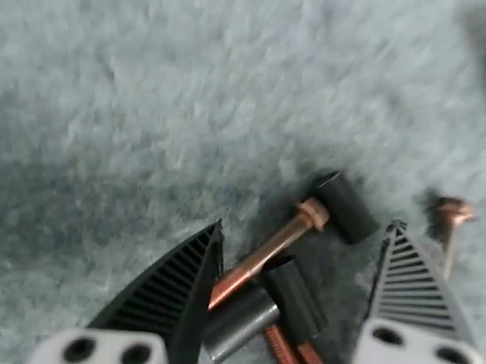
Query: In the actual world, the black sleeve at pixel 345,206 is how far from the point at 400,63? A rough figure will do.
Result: Around 4 inches
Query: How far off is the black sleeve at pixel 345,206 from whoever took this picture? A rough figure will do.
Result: Around 7 inches
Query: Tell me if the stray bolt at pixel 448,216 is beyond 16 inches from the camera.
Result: No
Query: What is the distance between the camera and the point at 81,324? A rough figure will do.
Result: Around 6 inches
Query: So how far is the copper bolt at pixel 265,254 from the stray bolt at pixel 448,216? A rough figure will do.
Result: Around 4 inches
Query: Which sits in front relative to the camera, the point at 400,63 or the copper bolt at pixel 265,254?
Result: The copper bolt at pixel 265,254
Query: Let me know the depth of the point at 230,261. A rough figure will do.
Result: Around 6 inches
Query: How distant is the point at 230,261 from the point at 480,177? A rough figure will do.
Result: Around 6 inches
